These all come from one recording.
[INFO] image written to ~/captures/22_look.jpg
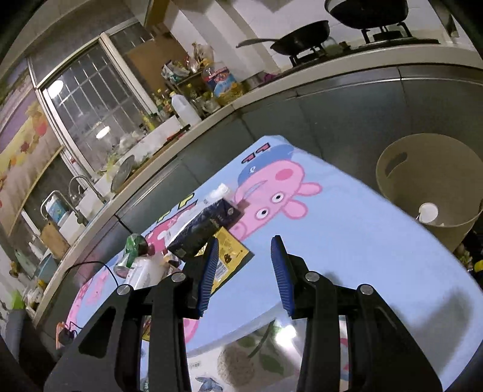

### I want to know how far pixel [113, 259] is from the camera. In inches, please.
20.0

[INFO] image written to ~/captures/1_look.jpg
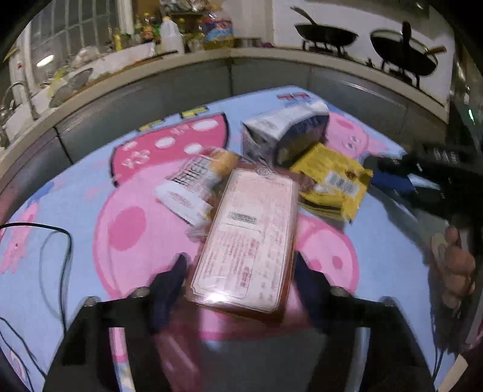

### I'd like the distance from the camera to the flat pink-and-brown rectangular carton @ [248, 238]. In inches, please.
4.6

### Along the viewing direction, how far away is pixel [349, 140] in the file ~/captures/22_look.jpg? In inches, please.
20.9

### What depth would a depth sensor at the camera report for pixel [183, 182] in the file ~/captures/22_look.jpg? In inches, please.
31.7

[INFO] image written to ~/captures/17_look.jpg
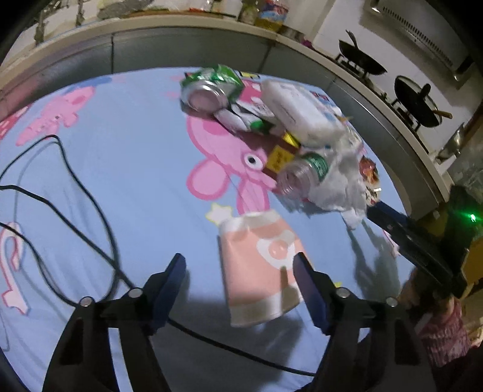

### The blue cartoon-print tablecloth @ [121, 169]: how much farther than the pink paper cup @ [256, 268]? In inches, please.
1.4

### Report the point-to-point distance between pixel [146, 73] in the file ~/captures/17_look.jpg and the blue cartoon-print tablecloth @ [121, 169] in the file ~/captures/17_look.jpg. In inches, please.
10.7

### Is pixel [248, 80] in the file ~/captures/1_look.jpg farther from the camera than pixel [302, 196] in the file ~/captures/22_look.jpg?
yes

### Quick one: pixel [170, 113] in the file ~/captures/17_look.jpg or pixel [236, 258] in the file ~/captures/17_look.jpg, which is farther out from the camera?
pixel [170, 113] in the file ~/captures/17_look.jpg

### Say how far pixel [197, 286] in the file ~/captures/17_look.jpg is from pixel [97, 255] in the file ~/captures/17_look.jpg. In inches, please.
3.7

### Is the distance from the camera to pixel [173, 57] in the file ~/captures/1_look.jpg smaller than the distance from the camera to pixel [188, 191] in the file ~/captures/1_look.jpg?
no

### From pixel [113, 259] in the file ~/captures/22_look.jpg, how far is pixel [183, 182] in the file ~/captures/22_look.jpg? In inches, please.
17.7

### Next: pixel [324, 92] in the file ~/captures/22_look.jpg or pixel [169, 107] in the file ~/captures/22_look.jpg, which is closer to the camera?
pixel [324, 92] in the file ~/captures/22_look.jpg

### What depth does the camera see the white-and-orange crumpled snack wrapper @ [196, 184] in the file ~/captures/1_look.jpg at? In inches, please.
6.6

